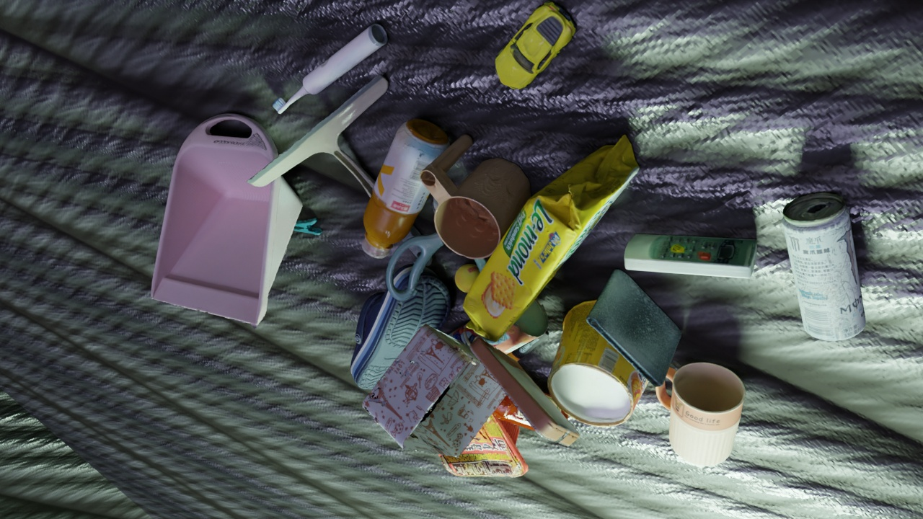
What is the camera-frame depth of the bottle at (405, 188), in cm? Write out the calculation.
Edge pixels: (428, 121), (376, 258)
True size parallel to the image plane ≈ 18.6 cm
Apparent size = √((428 - 376)² + (258 - 121)²) = 147 px
Focal length ≈ 660 px
Distance = focal length · true size / apparent size = 660 · 18.6 / 147 = 83.5 cm
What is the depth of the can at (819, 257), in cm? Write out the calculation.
Edge pixels: (812, 193), (834, 340)
True size parallel to the image plane ≈ 15.0 cm
Apparent size = √((834 - 812)² + (340 - 193)²) = 149 px
Distance = focal length · true size / apparent size = 660 · 15.0 / 149 = 66.4 cm
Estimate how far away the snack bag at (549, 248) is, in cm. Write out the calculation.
Edge pixels: (622, 136), (470, 329)
True size parallel to the image plane ≈ 27.6 cm
Apparent size = √((622 - 470)² + (329 - 136)²) = 246 px
Distance = focal length · true size / apparent size = 660 · 27.6 / 246 = 74.0 cm
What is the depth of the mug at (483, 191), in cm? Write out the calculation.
Edge pixels: (512, 162), (453, 252)
True size parallel to the image plane ≈ 12.7 cm
Apparent size = √((512 - 453)² + (252 - 162)²) = 108 px
Distance = focal length · true size / apparent size = 660 · 12.7 / 108 = 77.6 cm
